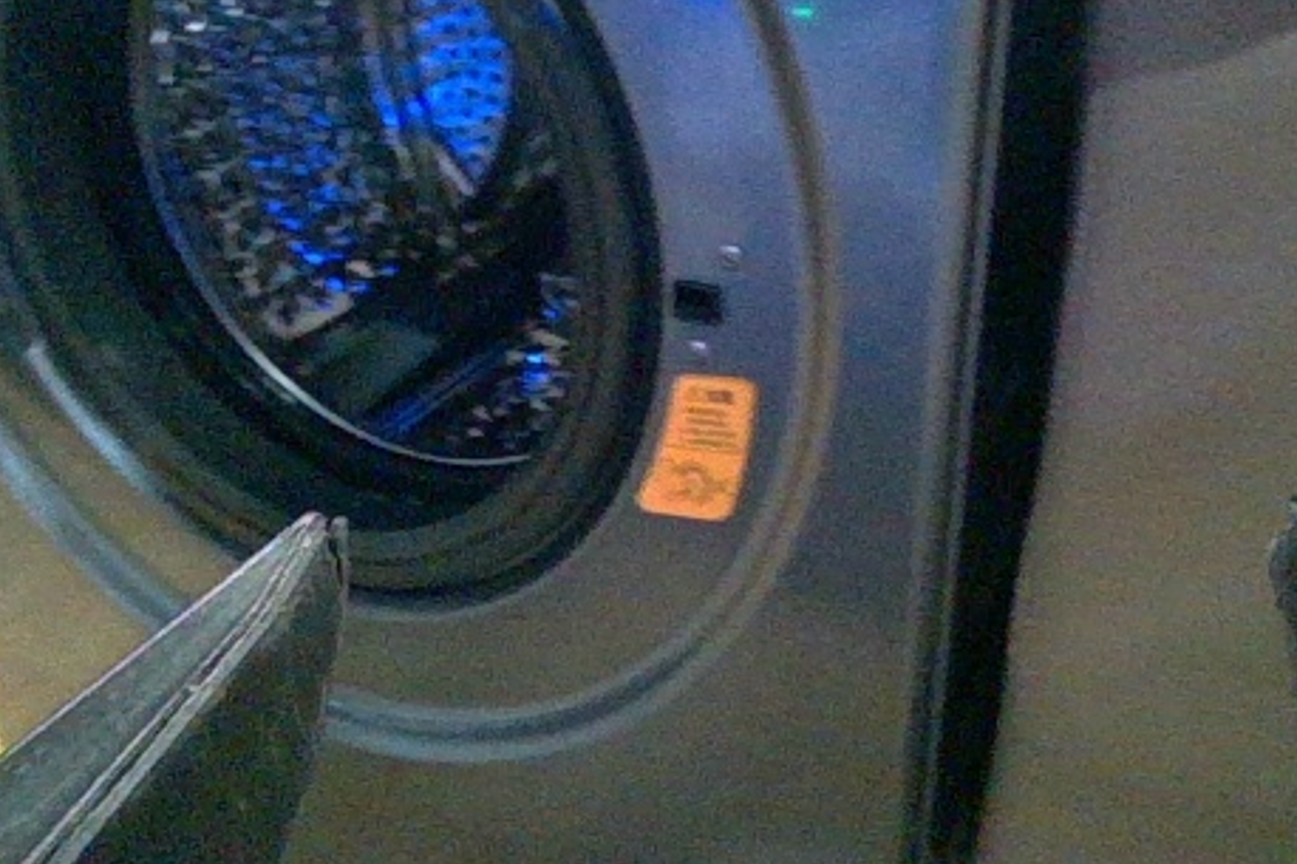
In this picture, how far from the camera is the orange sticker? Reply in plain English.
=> Roughly 40.6 centimeters from the viewpoint.
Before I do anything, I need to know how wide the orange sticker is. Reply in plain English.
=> About 3.4 centimeters.
